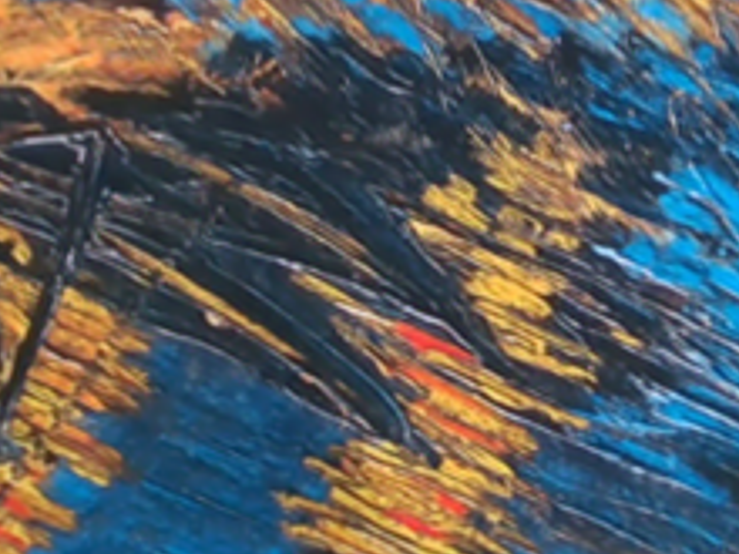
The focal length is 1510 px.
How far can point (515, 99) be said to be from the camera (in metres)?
0.454

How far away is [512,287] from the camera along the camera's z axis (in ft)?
1.476

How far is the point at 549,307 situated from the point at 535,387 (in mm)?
24

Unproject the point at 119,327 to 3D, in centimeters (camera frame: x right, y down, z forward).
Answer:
(-7.4, 1.5, 45.8)

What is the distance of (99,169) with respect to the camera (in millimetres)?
463

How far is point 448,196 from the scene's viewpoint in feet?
1.488

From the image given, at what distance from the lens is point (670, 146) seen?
1.474ft

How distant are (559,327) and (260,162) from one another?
0.102m

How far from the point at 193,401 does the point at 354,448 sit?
5.0 cm

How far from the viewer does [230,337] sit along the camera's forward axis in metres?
0.455

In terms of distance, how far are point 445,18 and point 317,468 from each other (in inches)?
5.50

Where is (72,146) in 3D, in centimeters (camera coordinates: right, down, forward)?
(-8.8, -3.9, 46.4)

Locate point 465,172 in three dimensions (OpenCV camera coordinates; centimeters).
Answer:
(2.9, -3.1, 45.4)

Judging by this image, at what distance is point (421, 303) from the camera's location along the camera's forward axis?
0.452 metres

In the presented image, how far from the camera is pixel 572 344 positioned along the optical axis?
0.447 meters

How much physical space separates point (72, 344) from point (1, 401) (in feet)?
0.087

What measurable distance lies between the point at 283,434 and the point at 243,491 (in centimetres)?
2.1

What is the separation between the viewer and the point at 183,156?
0.461 meters
